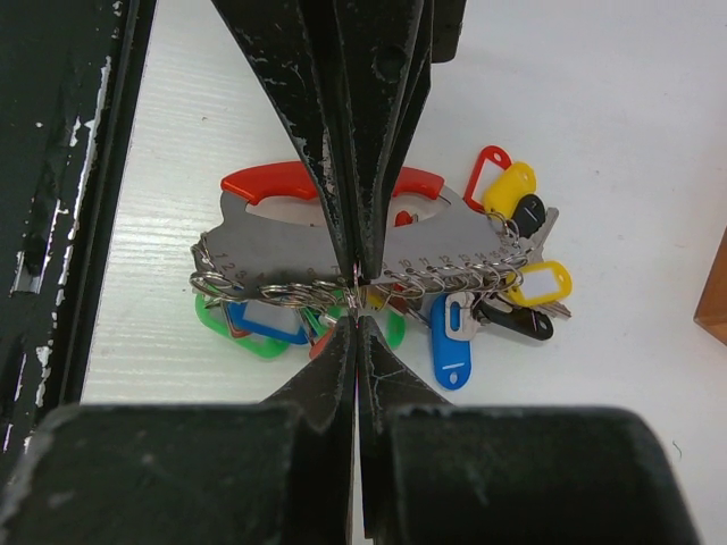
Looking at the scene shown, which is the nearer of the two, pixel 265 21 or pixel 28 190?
pixel 265 21

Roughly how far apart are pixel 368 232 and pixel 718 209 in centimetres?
27.8

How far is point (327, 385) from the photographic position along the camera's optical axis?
0.287 ft

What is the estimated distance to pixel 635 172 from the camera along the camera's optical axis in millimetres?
281

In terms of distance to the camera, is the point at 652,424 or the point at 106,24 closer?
the point at 106,24

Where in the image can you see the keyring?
(267, 248)

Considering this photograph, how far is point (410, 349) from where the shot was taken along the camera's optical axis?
0.223 m

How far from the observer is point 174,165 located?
21.7 centimetres

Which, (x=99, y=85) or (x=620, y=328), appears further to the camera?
(x=620, y=328)

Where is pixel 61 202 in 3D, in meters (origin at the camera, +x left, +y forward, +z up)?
(0.138, 0.201, 0.033)

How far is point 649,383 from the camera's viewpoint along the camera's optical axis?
250 millimetres

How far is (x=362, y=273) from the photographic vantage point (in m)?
0.155

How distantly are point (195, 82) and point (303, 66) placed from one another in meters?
0.150

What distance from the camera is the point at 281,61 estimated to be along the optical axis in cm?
10.6

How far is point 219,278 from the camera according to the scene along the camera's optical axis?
0.153 meters

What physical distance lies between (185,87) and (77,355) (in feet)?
0.459

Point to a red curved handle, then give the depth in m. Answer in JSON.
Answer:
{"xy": [264, 182], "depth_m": 0.206}

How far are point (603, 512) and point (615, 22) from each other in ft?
1.223

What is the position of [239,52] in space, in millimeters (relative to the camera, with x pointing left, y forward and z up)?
(67, 237, 119)
